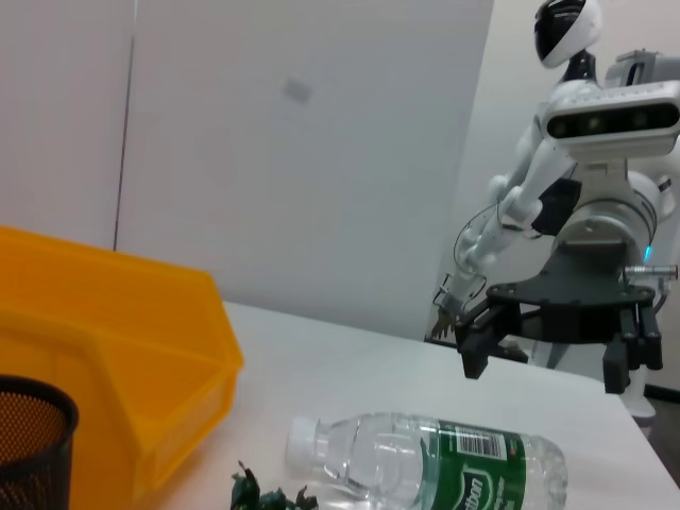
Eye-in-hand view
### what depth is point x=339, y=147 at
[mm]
772

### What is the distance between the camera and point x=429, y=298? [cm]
79.3

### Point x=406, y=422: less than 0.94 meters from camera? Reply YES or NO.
YES.

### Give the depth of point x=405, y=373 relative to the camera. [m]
0.657

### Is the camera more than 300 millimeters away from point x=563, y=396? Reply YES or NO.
YES.

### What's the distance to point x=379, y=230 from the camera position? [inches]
30.8

